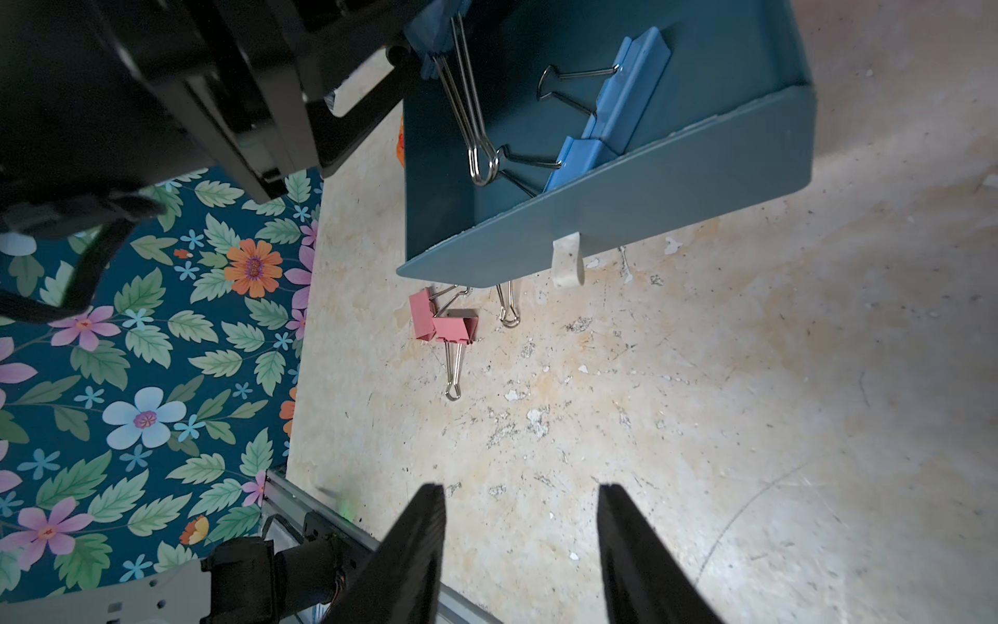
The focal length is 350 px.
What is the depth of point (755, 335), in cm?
19.7
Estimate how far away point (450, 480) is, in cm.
33.9
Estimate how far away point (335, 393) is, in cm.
53.1
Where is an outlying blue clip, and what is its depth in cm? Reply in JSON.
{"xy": [642, 55], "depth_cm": 16.1}
